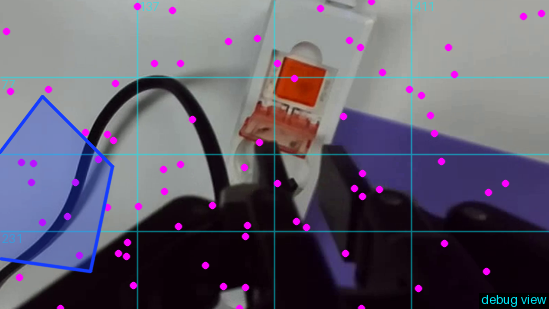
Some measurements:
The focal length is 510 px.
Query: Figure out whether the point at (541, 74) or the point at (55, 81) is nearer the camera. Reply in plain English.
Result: The point at (541, 74) is in front.
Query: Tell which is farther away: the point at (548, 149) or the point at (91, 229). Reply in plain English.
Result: The point at (91, 229) is farther.
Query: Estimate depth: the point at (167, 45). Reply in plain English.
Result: The camera is 29.8 cm from the point at (167, 45).
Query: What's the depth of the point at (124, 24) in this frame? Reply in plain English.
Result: Around 29.8 cm.
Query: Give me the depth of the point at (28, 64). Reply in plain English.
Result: It's roughly 31.8 cm from the lens.
